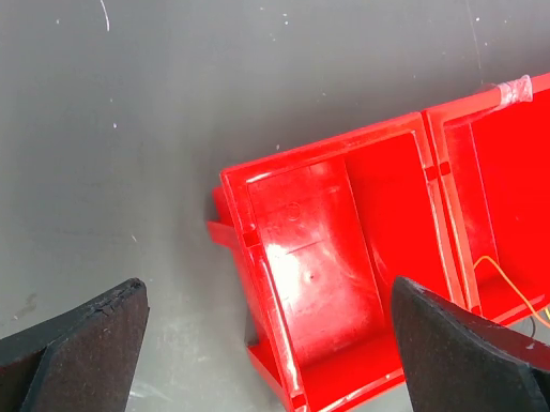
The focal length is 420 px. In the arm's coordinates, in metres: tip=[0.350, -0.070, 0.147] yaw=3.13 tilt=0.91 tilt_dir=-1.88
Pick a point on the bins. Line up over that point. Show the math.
Bins: at (344, 149)
Where the gripper would land: (198, 262)
Error right in the picture ≈ 0.060 m
Error up in the picture ≈ 0.063 m
Picture right, in the arm's axes = (cos(yaw), sin(yaw)) = (cos(3.13), sin(3.13)) = (-1.000, 0.012)
Picture up, in the arm's axes = (-sin(yaw), cos(yaw)) = (-0.012, -1.000)
Move = error right × picture right + error up × picture up = 0.060 × (-1.000, 0.012) + 0.063 × (-0.012, -1.000) = (-0.061, -0.062) m
New position = tip + move = (0.350, -0.070) + (-0.061, -0.062) = (0.289, -0.132) m
Distance to move = √((-0.061)² + (-0.062)²) = 0.087 m
Lined up to begin with (within 0.02 m)? 0.087 ≥ 0.02, so no
